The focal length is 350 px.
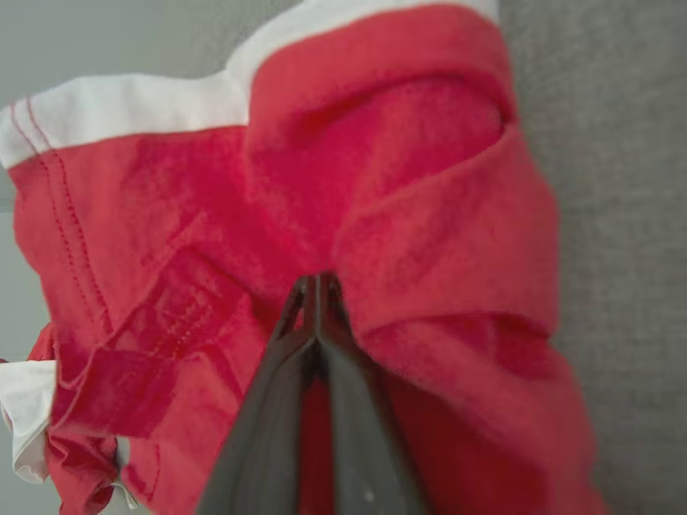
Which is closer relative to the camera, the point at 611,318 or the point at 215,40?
the point at 611,318

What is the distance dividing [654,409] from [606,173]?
4.8 centimetres

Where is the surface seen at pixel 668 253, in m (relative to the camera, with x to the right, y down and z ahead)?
(0.062, -0.001, 0.072)

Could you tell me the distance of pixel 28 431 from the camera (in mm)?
277

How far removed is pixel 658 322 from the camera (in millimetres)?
73

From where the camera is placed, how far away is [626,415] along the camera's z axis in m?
0.08

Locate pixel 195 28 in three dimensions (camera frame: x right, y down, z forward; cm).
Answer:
(-9.6, -15.0, 21.8)

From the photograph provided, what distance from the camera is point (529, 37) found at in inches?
3.40

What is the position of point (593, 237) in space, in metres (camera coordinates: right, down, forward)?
(0.052, -0.004, 0.079)

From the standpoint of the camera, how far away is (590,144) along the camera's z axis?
0.264 ft

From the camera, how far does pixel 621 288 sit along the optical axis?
0.08 meters

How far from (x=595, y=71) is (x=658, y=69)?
0.01 meters

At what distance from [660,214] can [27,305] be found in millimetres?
1048

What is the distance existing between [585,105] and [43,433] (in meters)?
0.42

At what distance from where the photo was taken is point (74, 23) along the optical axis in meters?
0.52

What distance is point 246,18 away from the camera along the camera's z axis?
17.2cm

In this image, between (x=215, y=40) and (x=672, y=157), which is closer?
(x=672, y=157)

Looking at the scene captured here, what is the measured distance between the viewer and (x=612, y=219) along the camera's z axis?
0.255ft

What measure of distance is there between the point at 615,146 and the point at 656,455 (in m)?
0.06
